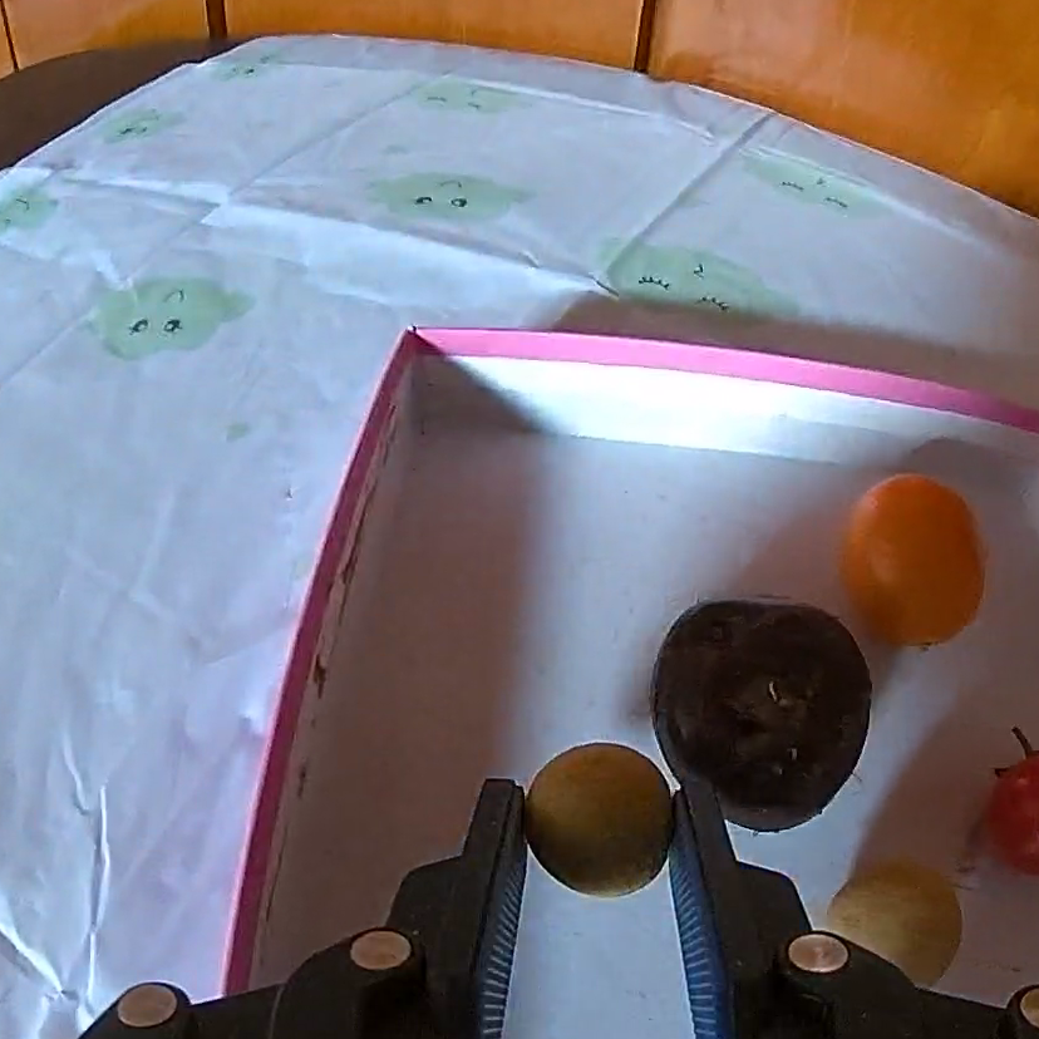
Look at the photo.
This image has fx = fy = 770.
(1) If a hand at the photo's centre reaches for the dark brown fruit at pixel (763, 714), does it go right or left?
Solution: right
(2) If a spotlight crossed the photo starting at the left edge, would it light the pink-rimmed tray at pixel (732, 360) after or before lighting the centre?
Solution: after
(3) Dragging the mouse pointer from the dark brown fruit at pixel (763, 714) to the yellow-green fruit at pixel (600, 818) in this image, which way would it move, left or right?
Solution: left
